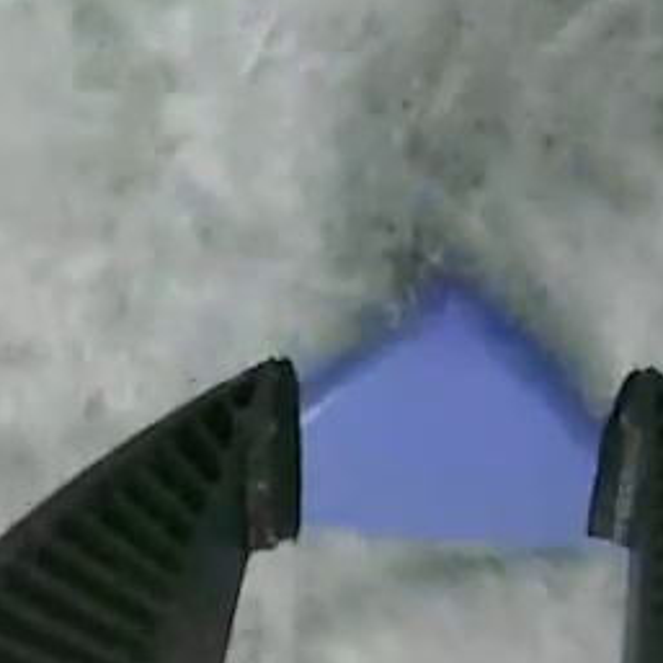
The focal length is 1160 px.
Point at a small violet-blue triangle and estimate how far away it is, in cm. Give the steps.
Pixel: (442, 437)
Edges: (443, 543), (462, 286)
Size in pixels = √((462 − 443)² + (543 − 286)²) = 258 px
Actual size ≈ 3.2 cm
Depth = focal length × actual size / size in pixels = 1160 × 3.2 / 258 = 14.4 cm
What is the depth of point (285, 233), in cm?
13.6
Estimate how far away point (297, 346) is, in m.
0.14
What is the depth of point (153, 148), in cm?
13.2
